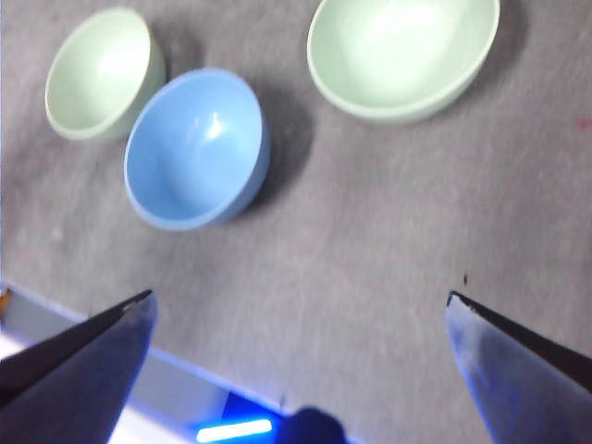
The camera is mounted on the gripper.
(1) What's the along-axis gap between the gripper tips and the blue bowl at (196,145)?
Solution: 293 mm
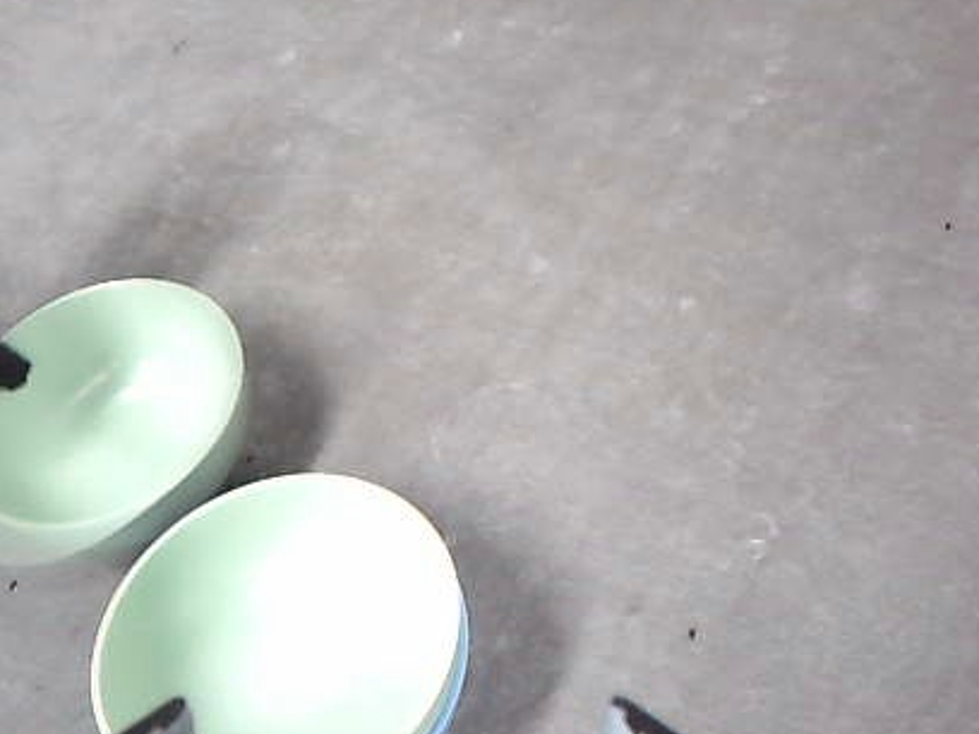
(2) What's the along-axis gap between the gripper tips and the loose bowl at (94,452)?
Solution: 388 mm
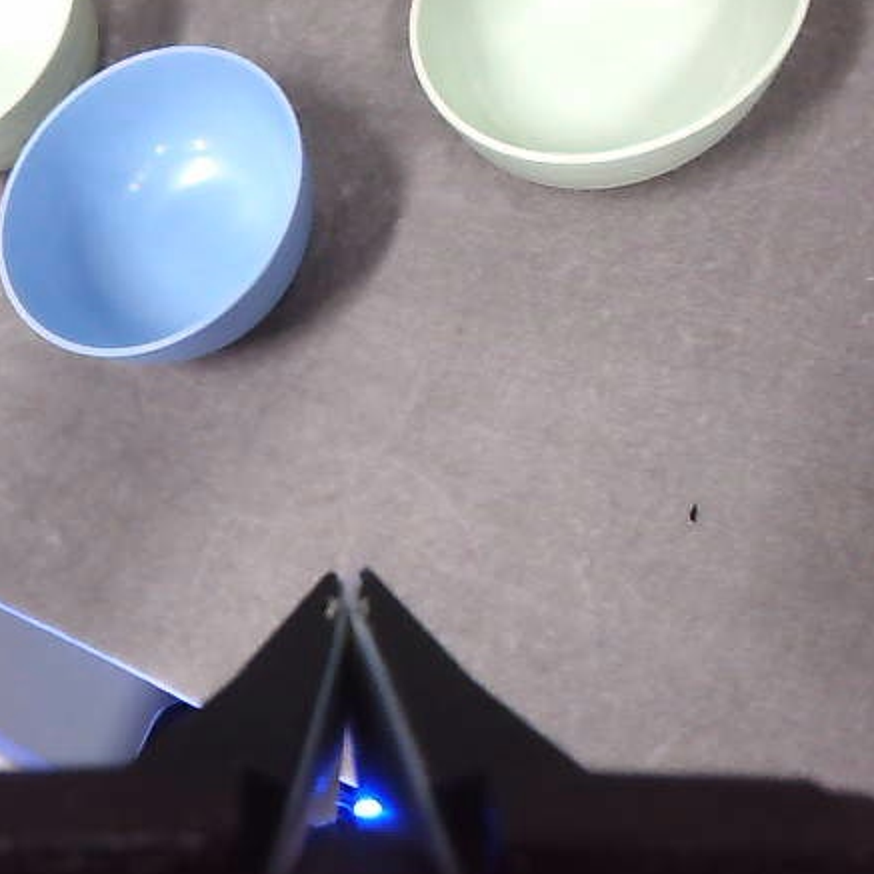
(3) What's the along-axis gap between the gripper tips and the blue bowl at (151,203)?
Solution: 311 mm
